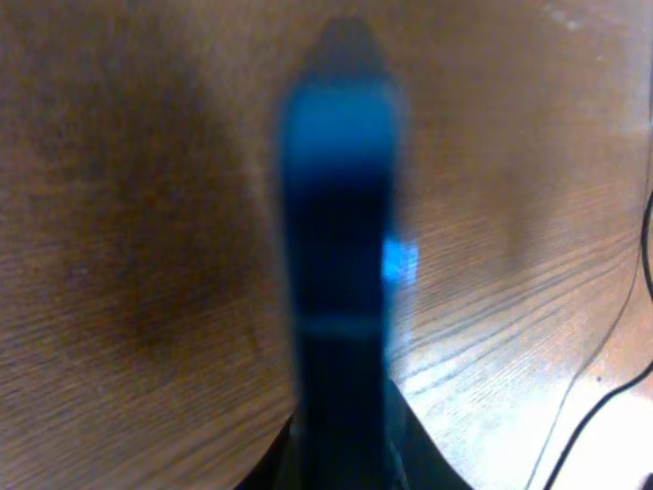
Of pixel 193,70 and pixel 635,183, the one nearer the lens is pixel 193,70.
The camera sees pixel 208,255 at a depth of 12.0 cm.
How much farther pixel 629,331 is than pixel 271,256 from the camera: 24.3 cm.
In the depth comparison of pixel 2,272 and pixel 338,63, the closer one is pixel 2,272.
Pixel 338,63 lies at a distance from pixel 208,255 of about 7.2 cm.
